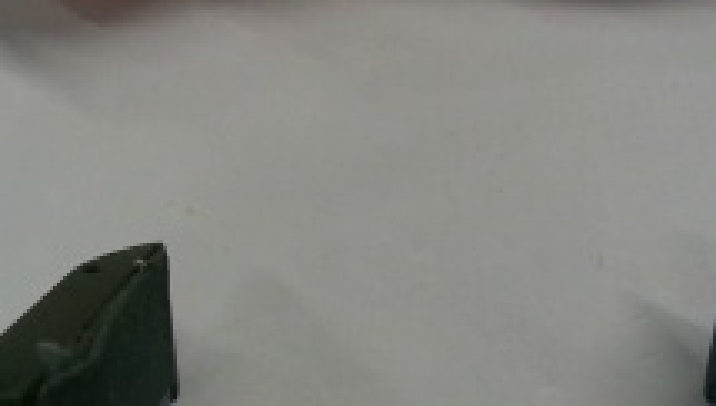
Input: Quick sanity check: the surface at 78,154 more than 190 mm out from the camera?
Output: no
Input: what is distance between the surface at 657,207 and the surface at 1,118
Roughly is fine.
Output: ~132 mm
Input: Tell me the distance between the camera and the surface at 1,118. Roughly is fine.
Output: ~148 mm
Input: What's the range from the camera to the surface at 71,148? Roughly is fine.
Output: ~145 mm
